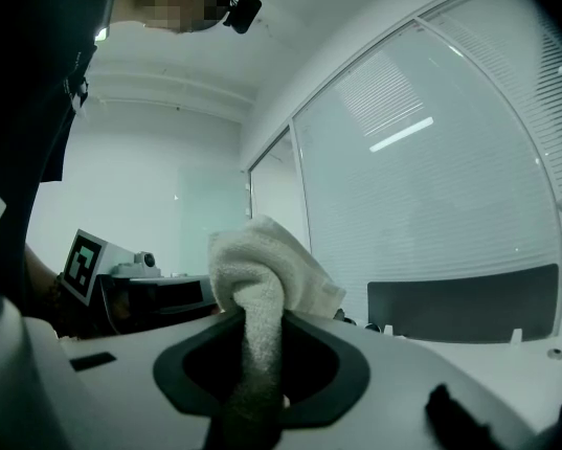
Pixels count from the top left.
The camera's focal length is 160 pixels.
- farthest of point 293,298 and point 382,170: point 382,170
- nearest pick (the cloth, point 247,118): the cloth
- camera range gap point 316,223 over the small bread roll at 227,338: small bread roll not found
